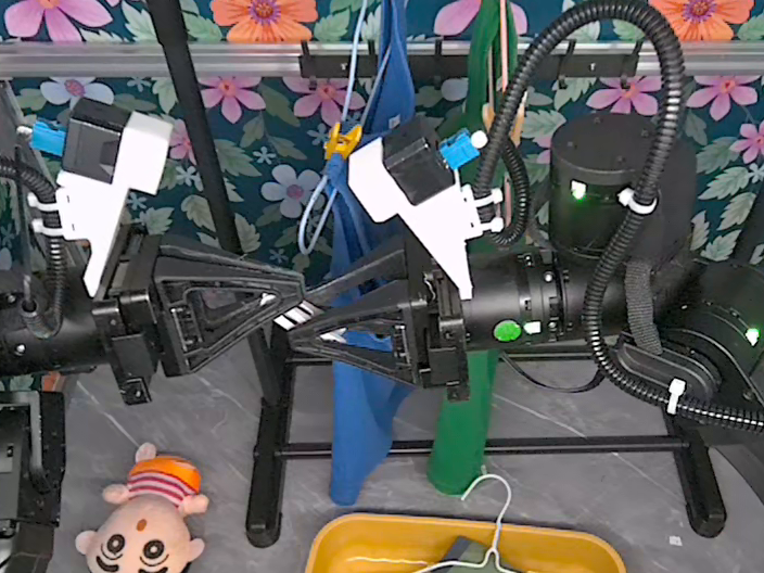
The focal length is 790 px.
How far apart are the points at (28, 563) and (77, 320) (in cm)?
13.2
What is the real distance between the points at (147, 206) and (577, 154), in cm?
89.7
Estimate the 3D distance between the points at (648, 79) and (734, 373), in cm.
71.6
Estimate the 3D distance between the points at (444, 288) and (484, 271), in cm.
2.5
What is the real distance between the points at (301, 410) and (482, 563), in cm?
36.0
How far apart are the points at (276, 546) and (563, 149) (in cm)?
70.6
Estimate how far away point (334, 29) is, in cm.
93.7
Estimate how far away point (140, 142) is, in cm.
38.3
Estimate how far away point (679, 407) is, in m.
0.411
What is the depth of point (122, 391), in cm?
42.0
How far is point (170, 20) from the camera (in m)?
0.648
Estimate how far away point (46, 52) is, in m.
0.951
